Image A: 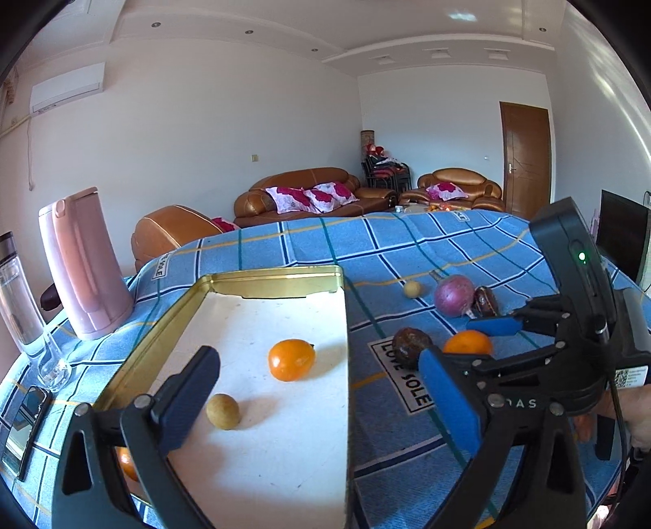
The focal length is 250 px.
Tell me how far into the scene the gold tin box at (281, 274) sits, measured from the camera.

31.8 cm

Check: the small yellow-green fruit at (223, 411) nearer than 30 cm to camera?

yes

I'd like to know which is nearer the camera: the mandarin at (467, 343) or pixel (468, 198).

the mandarin at (467, 343)

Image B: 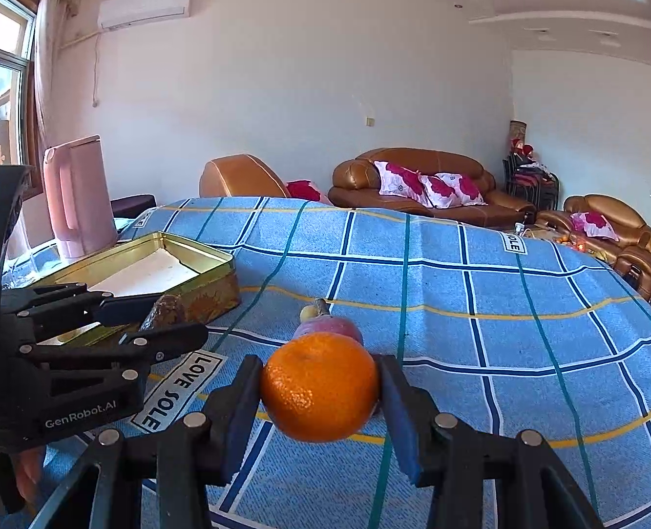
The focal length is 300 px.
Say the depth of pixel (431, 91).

279.3 cm

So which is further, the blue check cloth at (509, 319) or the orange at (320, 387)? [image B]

the blue check cloth

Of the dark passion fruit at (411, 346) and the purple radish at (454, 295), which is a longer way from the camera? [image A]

the purple radish

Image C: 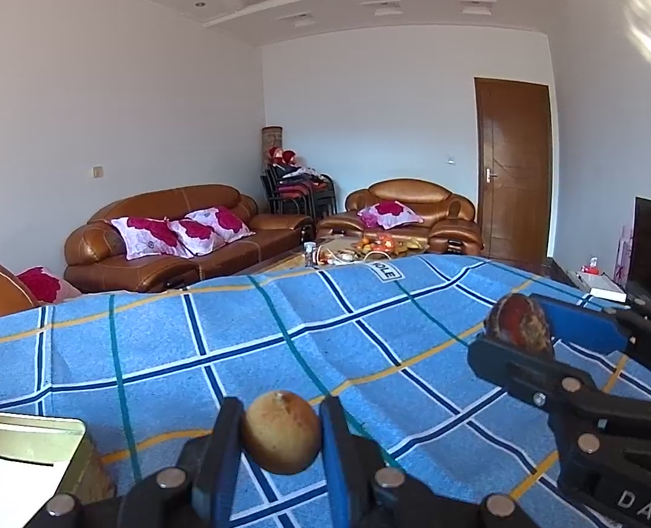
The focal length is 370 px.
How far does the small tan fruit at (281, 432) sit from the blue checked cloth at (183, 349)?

23.0 cm

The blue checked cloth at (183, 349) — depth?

29.4 cm

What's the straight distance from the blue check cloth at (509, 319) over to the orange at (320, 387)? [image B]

26.0 cm

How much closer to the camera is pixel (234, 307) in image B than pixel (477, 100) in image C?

329.2 cm

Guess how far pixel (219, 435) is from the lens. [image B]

6.7 cm

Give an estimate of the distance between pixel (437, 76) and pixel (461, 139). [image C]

77.4 cm

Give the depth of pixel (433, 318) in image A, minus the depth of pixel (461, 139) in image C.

-348.5 cm

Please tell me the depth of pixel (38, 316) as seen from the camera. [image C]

28.0 cm

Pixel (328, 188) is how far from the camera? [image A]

289.9 cm

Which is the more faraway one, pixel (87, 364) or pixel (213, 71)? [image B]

pixel (213, 71)

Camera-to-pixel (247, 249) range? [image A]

41.1 cm

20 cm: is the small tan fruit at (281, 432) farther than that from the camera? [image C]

no

